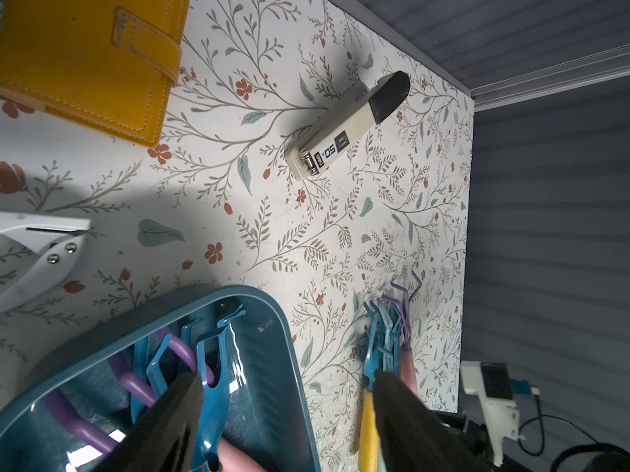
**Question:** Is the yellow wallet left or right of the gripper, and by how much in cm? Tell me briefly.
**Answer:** That's 10.5 cm left.

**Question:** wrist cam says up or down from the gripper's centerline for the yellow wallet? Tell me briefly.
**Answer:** Shift up.

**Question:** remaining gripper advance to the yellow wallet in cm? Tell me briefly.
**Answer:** It's 10.3 cm.

